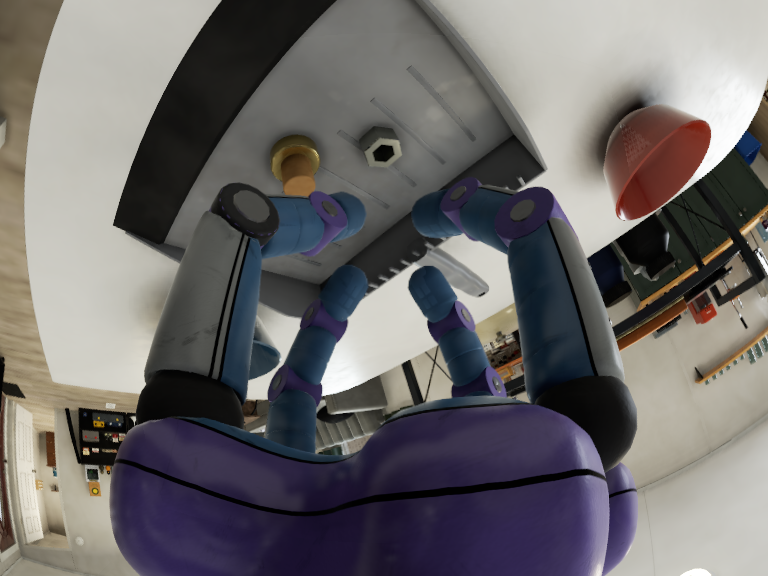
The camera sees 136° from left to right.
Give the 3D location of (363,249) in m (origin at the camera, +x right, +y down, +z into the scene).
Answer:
(-0.020, -0.037, 0.307)

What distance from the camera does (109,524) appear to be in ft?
8.062

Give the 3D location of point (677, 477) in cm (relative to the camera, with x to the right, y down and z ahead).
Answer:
(236.6, 152.8, 152.0)

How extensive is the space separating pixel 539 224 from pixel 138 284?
0.323 metres

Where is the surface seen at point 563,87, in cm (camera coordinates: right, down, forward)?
(14.0, -15.6, 19.2)

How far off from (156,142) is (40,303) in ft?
0.845

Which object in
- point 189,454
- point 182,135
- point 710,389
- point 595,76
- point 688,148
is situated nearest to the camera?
point 189,454

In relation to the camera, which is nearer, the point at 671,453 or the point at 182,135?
the point at 182,135

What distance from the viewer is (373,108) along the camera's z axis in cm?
17.9

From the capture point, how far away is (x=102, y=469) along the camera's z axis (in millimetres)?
2722

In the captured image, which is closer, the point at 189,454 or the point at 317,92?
the point at 189,454

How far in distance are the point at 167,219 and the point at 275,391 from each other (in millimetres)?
151

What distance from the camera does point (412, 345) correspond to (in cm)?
63.7

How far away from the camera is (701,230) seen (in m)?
1.545

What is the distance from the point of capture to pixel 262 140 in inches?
6.90

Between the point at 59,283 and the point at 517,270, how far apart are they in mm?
366

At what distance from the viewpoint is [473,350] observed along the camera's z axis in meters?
0.159

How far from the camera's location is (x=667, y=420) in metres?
1.764

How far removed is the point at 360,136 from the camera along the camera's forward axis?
0.642ft

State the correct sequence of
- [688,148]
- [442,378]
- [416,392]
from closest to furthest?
[688,148] → [416,392] → [442,378]

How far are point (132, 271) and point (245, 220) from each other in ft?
0.783

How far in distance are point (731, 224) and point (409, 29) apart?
0.687 metres

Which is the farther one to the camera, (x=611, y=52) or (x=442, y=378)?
(x=442, y=378)
